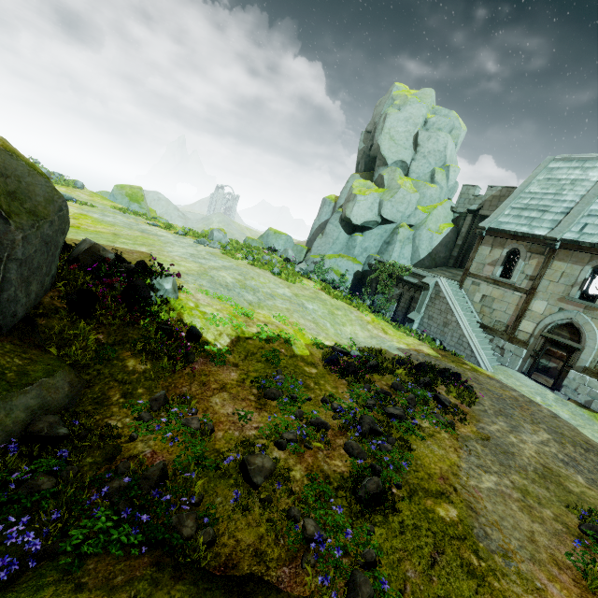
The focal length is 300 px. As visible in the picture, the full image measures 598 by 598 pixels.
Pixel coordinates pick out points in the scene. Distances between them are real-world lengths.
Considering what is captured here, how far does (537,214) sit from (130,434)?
22446mm

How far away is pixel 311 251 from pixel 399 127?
13691 mm

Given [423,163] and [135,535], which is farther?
[423,163]

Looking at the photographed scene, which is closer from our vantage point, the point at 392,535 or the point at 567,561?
the point at 392,535

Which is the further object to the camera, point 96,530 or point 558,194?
point 558,194

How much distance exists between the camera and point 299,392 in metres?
8.24

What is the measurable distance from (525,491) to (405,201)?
70.8 ft

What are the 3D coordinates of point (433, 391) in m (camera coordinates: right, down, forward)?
(4.95, 3.43, 11.03)

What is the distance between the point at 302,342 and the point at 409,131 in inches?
969

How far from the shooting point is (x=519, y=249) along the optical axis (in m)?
17.5

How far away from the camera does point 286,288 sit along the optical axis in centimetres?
1667

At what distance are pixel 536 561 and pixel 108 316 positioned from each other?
9984 mm

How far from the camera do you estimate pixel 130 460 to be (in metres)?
4.97

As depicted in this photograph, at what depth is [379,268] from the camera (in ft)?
74.1

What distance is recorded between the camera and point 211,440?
5.74 metres

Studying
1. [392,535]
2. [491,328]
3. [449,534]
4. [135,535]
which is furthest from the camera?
[491,328]

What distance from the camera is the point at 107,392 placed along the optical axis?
6.20 meters

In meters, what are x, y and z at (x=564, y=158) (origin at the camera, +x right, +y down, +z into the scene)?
(17.25, -9.13, 19.41)

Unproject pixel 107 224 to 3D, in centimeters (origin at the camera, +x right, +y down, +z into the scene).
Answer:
(-1126, -438, 1762)

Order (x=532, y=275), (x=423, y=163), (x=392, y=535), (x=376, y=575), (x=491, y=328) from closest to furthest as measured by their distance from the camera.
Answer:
(x=376, y=575) → (x=392, y=535) → (x=532, y=275) → (x=491, y=328) → (x=423, y=163)

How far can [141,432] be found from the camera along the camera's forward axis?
5.39 m

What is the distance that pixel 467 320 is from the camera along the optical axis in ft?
59.8

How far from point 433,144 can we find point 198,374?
27.6m
